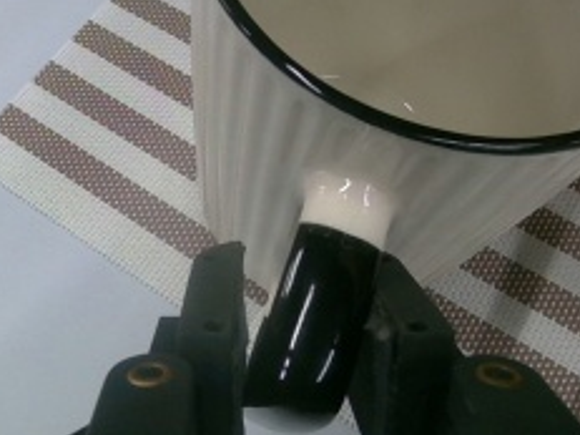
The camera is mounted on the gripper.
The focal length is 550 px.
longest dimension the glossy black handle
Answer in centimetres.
Around 2.7 centimeters
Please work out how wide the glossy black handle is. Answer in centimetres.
Around 1.2 centimeters
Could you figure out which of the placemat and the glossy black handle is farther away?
The placemat
